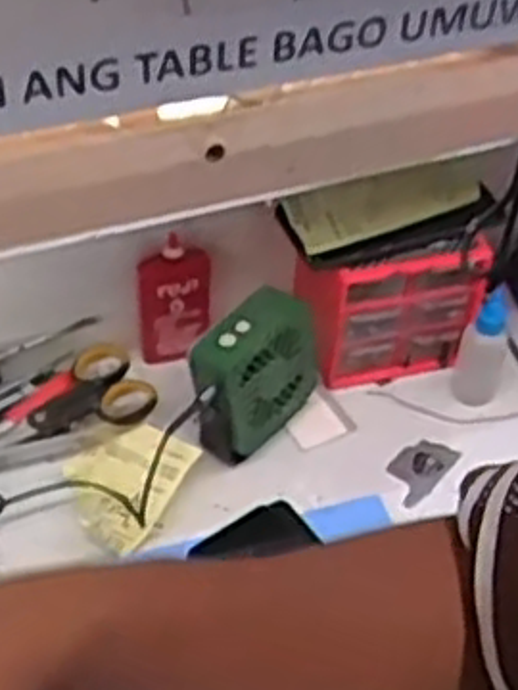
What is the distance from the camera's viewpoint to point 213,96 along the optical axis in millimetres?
470

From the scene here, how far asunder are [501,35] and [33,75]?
190mm

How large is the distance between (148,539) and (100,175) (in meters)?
0.406

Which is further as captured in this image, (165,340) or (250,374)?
(165,340)

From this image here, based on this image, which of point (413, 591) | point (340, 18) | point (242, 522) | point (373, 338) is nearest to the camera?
point (413, 591)

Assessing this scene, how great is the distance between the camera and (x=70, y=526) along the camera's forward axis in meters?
0.852

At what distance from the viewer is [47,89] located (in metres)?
0.440

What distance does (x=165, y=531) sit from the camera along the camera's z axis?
2.683 feet

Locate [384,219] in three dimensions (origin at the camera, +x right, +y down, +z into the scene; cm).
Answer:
(9.2, -9.0, 87.3)

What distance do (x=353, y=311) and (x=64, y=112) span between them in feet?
1.573

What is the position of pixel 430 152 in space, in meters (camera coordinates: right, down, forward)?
(0.075, -0.082, 0.522)

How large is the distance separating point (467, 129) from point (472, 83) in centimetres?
2.0

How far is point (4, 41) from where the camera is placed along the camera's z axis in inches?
16.54

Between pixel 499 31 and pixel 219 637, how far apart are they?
0.911ft

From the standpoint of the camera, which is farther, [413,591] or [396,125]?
[396,125]

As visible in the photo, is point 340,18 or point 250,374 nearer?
point 340,18

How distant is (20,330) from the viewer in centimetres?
92.2

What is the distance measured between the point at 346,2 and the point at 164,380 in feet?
1.689

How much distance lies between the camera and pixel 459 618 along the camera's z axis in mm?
407

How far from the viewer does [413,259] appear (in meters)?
0.872

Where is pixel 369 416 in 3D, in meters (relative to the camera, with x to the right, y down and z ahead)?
(0.088, 0.058, 0.923)

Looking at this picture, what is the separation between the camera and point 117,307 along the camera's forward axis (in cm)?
92.6

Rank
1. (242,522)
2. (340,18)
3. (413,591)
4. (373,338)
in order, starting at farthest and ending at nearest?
1. (373,338)
2. (242,522)
3. (340,18)
4. (413,591)
